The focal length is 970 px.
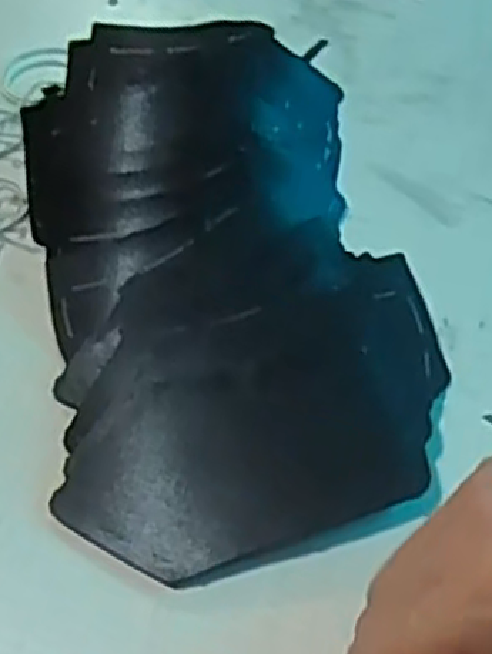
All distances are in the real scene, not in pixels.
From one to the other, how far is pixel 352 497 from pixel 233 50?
9.38 inches

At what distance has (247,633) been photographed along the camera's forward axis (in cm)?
31.7

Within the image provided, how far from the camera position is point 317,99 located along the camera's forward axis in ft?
1.62

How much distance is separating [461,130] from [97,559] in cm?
28.8

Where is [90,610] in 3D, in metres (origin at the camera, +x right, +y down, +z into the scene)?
(-0.053, 0.097, 0.324)

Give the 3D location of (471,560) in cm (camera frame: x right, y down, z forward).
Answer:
(5.9, 6.1, 24.9)

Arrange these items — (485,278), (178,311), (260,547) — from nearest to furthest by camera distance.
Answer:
(260,547) → (178,311) → (485,278)

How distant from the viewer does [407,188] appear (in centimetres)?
46.6

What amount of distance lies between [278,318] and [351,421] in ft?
0.17

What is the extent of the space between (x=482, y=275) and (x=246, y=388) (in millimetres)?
128

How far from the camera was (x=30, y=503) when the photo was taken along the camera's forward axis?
0.35 metres

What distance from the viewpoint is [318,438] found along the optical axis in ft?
1.15

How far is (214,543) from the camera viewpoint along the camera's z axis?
1.099 feet

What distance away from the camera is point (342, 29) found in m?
0.56

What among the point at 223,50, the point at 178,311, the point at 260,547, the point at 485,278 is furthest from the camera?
the point at 223,50

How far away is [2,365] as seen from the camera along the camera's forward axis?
0.40 metres

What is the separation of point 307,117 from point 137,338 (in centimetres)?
16.3

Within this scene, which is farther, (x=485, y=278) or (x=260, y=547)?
(x=485, y=278)

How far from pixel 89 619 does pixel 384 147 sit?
0.28 m

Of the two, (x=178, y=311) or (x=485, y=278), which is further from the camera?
(x=485, y=278)

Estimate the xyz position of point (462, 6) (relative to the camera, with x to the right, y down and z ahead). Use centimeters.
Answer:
(12.5, -18.4, 57.4)

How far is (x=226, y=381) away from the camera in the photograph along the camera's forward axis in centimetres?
36.0
